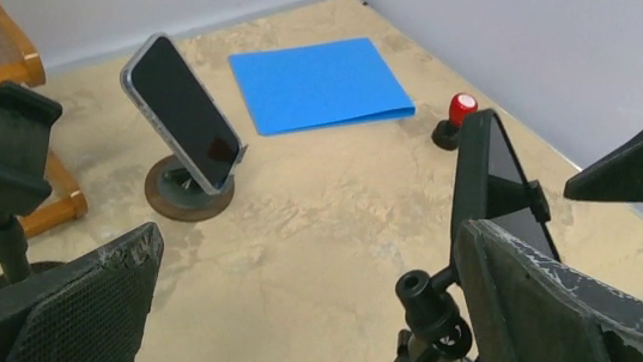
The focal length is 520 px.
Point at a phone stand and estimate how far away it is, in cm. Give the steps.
Pixel: (179, 198)
Opposite edges: (146, 177), (225, 207)
Span in pixels = √((225 − 146)² + (207 − 177)²) = 85 px
Physical span ≈ 9.0 cm
Distance = focal length × physical span ÷ span in pixels = 520 × 9.0 ÷ 85 = 55.1 cm
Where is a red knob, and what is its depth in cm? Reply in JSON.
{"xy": [460, 100], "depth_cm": 66.3}
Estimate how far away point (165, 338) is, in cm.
44.3
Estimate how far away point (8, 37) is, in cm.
40.4
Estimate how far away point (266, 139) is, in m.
0.635
